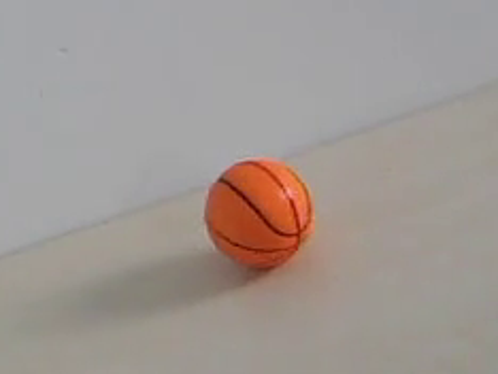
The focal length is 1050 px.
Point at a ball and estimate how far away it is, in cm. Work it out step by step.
Position in the image: (260, 207)
Opposite edges: (258, 160), (258, 268)
Size in pixels = 268 - 160 = 108 px
Physical size ≈ 6.0 cm
Depth = focal length × physical size / size in pixels = 1050 × 6.0 / 108 = 58.3 cm
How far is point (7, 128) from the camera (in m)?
0.679
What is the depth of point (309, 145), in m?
0.705
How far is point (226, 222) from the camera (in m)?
0.583
